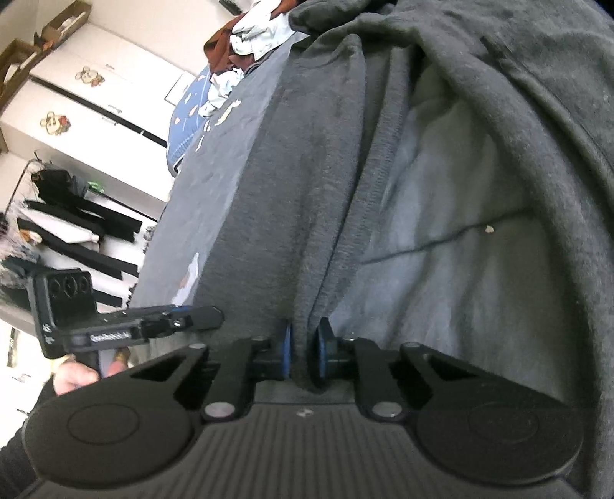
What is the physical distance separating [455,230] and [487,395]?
0.254 ft

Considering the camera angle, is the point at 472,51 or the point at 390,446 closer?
the point at 390,446

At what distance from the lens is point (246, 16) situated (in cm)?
50.9

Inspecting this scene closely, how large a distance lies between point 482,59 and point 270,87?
0.347 metres

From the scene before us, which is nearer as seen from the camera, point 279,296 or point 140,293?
point 279,296

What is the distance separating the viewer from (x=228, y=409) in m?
0.055

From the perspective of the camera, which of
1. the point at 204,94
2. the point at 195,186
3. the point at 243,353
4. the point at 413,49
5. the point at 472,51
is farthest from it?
the point at 204,94

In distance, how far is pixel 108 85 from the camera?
137.6 centimetres

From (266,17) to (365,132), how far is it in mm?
589

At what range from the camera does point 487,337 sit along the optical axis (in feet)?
0.275

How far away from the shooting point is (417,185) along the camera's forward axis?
0.446 ft

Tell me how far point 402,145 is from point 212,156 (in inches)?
15.23

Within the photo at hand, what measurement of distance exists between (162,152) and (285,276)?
78.18 inches

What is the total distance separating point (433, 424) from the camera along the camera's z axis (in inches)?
1.83

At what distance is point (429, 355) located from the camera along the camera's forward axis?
0.243 feet

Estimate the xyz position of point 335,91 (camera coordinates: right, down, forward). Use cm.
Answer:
(2.6, -13.4, 20.2)

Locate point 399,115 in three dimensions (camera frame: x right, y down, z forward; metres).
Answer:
(0.057, -0.084, 0.148)

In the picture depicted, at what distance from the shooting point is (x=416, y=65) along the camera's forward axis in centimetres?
15.9

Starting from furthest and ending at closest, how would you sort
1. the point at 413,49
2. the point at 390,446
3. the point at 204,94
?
the point at 204,94, the point at 413,49, the point at 390,446

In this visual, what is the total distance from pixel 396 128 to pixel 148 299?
456 mm

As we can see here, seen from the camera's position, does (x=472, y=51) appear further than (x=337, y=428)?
Yes

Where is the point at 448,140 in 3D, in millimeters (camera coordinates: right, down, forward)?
(76, -61, 126)

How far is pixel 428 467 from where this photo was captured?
0.118 ft
